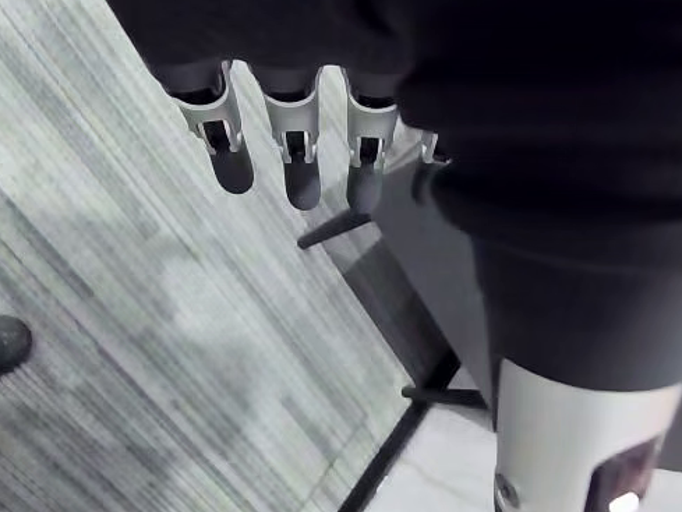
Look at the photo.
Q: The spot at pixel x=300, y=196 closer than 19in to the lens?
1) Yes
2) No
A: 1) Yes
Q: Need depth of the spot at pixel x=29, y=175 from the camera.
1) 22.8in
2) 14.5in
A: 1) 22.8in
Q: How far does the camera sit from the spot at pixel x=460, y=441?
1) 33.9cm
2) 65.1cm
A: 2) 65.1cm
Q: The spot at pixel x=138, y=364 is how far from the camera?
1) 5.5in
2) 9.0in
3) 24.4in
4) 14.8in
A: 3) 24.4in
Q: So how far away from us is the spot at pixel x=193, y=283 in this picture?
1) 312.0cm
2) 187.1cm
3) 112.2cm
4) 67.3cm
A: 4) 67.3cm
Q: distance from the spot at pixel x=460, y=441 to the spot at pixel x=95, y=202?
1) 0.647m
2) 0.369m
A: 1) 0.647m
